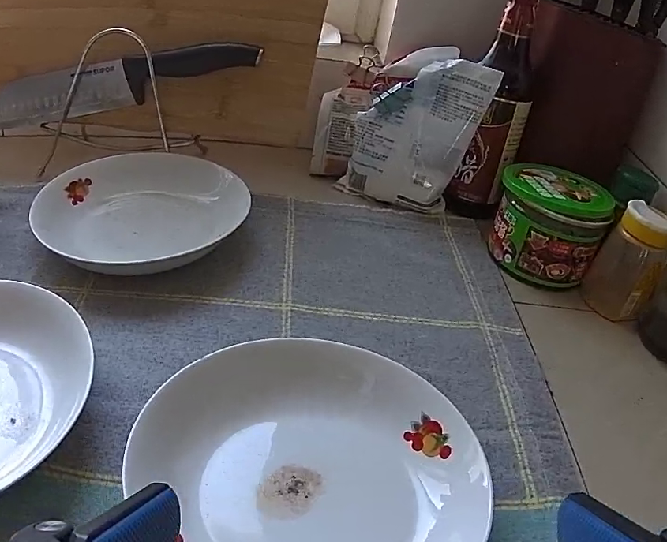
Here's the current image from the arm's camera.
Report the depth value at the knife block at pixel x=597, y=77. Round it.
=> around 50 cm
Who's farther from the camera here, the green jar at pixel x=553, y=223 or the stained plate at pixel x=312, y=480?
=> the green jar
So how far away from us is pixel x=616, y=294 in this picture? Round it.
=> around 47 cm
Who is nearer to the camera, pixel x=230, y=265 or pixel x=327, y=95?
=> pixel x=230, y=265
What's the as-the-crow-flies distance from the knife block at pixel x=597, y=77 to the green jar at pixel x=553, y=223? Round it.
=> around 17 cm
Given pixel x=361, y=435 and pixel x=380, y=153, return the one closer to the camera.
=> pixel x=361, y=435
